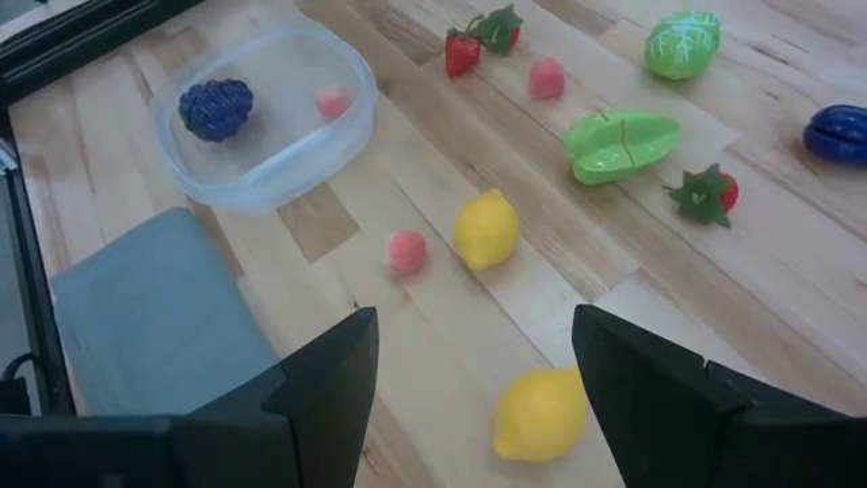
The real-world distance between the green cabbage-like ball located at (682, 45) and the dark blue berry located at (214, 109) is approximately 36.4 cm.
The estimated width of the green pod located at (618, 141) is 4.4 cm.
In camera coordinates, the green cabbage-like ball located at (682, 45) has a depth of 31.9 cm.
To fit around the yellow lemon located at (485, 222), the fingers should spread 4.5 cm.
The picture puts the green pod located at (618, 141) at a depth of 29.0 cm.
